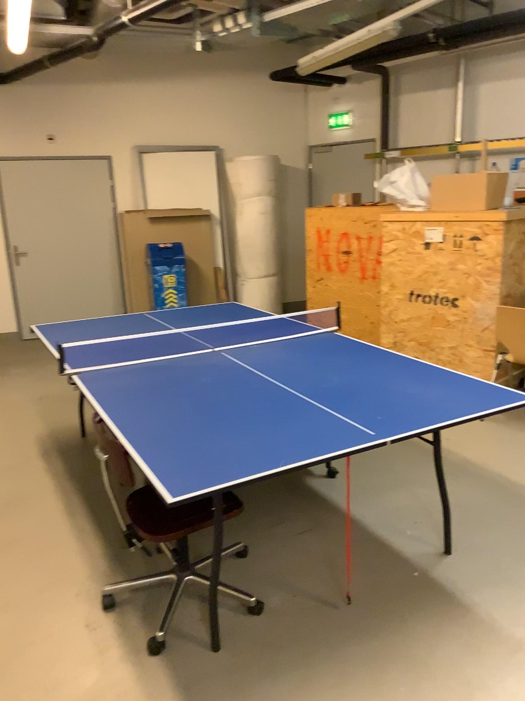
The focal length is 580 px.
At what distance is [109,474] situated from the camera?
307 centimetres

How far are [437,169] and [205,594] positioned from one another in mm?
3477

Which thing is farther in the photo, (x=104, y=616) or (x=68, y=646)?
(x=104, y=616)

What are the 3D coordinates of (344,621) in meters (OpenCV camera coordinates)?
(0.31, 1.03, 2.14)

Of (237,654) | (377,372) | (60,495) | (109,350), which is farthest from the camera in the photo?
(60,495)

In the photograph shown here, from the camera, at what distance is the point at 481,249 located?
161 inches

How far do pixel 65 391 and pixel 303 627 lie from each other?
3233mm

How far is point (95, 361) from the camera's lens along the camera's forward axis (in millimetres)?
2791

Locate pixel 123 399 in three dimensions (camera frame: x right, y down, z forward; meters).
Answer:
(-0.56, 0.23, 2.35)

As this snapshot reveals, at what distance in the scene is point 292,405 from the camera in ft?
7.47

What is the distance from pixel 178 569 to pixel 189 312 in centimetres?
208

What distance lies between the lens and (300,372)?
2.68 meters

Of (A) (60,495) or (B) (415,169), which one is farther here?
(B) (415,169)

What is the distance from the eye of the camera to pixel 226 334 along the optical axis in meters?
3.30

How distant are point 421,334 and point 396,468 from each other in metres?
1.57

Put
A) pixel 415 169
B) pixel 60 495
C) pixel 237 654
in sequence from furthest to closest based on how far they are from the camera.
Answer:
pixel 415 169, pixel 60 495, pixel 237 654

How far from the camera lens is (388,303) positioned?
15.8ft

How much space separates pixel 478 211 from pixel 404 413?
2.48m

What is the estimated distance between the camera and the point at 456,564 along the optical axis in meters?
2.47

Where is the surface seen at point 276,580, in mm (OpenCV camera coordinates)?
(61, 978, 2391)

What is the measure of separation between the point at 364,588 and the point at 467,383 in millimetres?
956

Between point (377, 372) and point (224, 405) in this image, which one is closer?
point (224, 405)

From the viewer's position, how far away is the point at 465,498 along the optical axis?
2.99 metres
